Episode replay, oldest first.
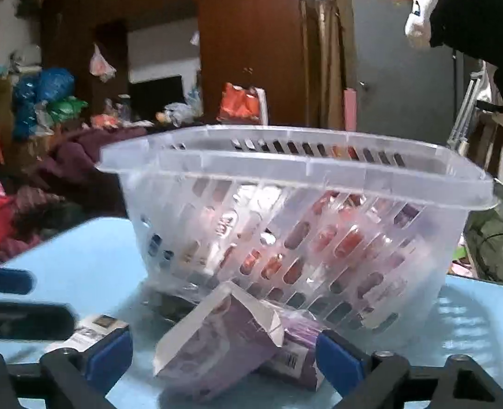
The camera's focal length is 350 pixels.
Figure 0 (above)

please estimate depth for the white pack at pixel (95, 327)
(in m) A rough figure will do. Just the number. 0.2
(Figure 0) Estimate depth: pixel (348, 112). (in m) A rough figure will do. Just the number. 2.5
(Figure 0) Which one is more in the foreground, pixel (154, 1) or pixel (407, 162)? pixel (407, 162)
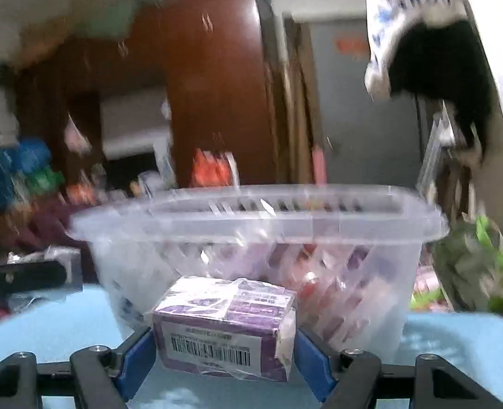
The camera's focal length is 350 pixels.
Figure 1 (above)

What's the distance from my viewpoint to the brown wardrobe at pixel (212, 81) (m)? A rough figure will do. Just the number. 2.5
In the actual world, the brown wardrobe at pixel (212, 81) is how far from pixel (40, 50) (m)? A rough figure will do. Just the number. 2.1
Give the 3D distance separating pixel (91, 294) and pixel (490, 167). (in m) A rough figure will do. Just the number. 1.3
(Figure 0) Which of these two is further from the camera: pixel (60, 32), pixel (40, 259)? pixel (60, 32)
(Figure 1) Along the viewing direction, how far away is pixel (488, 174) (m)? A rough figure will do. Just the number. 1.1
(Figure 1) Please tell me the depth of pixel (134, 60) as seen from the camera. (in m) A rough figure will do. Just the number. 2.6
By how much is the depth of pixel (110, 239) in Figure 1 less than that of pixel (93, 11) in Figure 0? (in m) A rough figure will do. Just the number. 2.4
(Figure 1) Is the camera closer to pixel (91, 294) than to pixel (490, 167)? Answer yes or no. yes
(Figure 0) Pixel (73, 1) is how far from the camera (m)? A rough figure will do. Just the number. 2.7
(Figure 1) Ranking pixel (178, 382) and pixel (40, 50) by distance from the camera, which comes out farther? pixel (40, 50)
